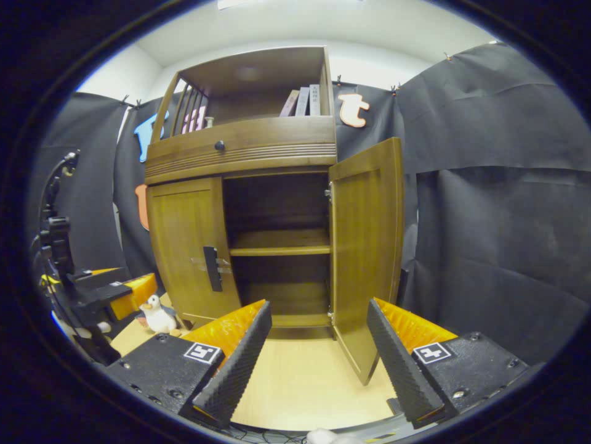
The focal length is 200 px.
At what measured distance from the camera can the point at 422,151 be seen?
2.754ft

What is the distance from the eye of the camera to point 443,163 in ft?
2.25

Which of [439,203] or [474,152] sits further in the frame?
[439,203]

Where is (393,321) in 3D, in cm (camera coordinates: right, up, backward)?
(6.4, -7.6, -10.3)

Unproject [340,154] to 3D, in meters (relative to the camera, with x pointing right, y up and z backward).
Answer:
(0.235, 0.418, -0.991)

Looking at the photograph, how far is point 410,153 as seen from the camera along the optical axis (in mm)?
949

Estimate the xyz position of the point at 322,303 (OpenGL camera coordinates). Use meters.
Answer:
(0.093, -0.342, -0.664)

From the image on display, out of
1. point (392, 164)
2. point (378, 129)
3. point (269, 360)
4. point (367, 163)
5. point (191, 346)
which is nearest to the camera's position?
point (191, 346)

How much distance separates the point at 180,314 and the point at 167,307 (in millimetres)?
69

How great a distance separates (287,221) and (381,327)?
2.418 feet

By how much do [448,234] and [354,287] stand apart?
0.69 meters

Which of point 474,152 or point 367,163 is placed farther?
point 474,152

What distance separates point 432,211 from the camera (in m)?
0.85

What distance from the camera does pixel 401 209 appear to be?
7.22 inches

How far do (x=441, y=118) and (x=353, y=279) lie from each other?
94.9cm

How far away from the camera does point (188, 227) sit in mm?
488

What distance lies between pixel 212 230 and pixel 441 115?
3.613 ft

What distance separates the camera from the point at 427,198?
891 mm

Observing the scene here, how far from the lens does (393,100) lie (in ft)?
3.19

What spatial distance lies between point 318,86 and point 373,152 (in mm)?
655

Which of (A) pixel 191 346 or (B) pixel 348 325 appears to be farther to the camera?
(B) pixel 348 325

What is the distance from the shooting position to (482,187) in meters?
0.48

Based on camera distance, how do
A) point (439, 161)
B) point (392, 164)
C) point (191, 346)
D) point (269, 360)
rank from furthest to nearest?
point (439, 161), point (269, 360), point (392, 164), point (191, 346)
